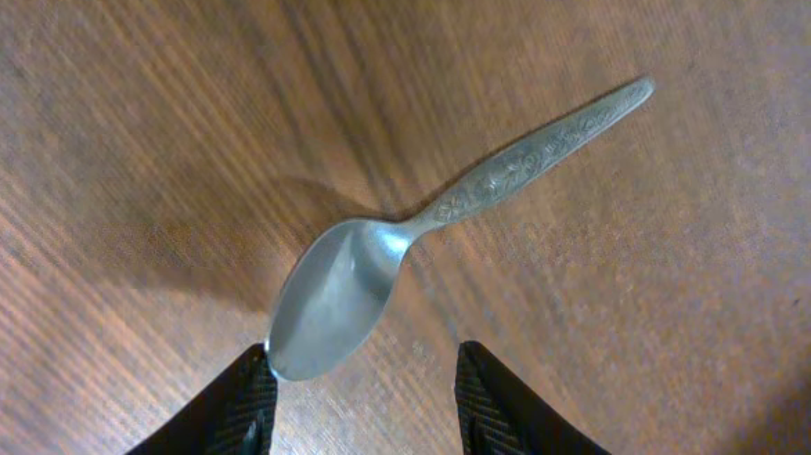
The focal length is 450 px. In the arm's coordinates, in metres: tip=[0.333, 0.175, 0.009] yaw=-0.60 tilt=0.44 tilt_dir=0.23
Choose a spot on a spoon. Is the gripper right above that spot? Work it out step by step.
Spoon: at (342, 280)
Where the gripper would land: (343, 330)
Offset right in the picture ≈ 0.000 m
Offset up in the picture ≈ 0.012 m
Picture right, in the arm's axes = (cos(yaw), sin(yaw)) = (cos(-0.60), sin(-0.60)) = (0.825, -0.565)
Picture up, in the arm's axes = (-sin(yaw), cos(yaw)) = (0.565, 0.825)
Move = offset right · picture right + offset up · picture up = 0.000 · (0.825, -0.565) + 0.012 · (0.565, 0.825) = (0.007, 0.010) m
Goal = tip + move = (0.333, 0.175) + (0.007, 0.010) = (0.340, 0.185) m
Length of the move = √(0.007² + 0.010²) = 0.012 m
Lined up (within 0.02 m)? 0.012 < 0.02, so yes
